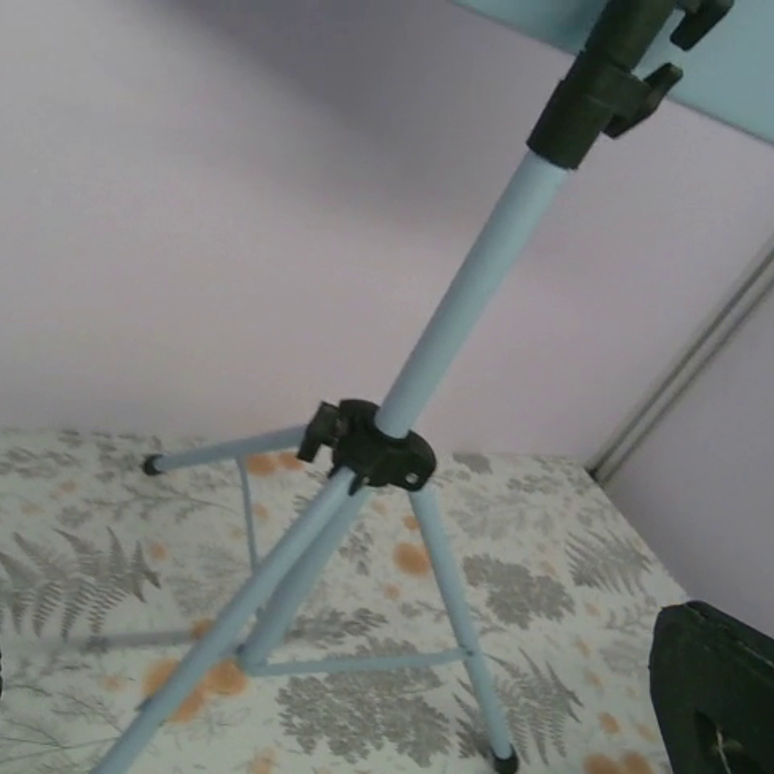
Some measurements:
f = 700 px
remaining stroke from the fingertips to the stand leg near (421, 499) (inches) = 10
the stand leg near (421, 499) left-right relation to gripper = right
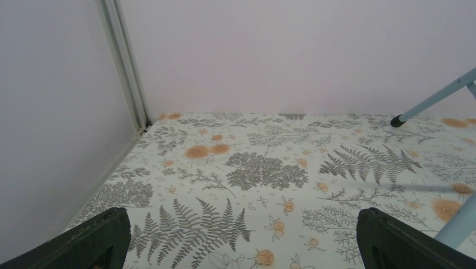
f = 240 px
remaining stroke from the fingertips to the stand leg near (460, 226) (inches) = 2
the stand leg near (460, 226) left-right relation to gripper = right
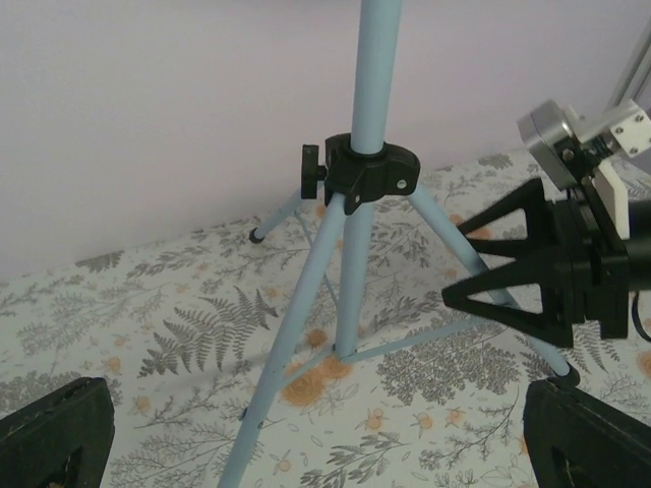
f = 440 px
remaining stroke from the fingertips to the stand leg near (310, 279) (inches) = 6
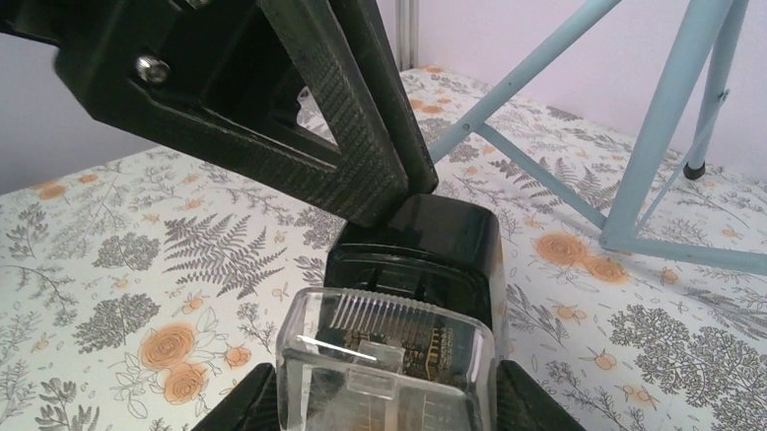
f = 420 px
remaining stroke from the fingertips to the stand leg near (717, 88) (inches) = 11
